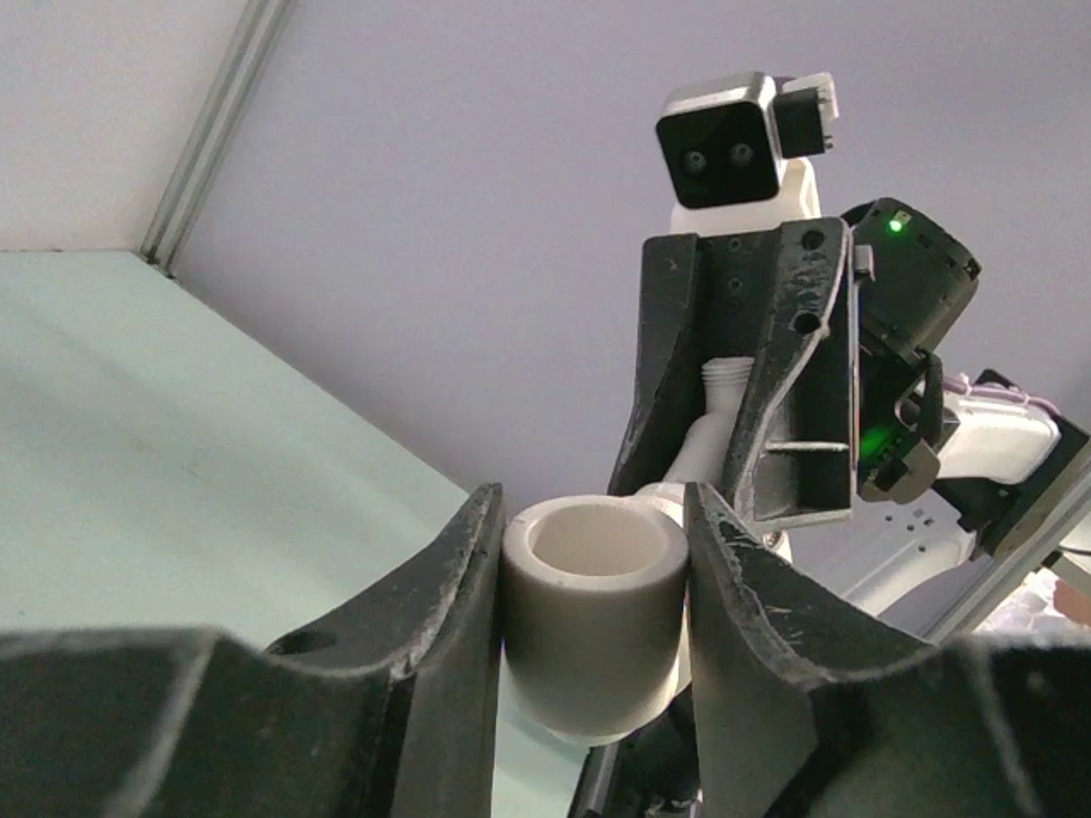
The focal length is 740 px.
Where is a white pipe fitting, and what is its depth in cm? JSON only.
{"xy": [594, 605], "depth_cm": 11.8}
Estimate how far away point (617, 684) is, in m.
0.124
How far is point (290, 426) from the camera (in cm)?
72.5
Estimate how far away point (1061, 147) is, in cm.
72.4
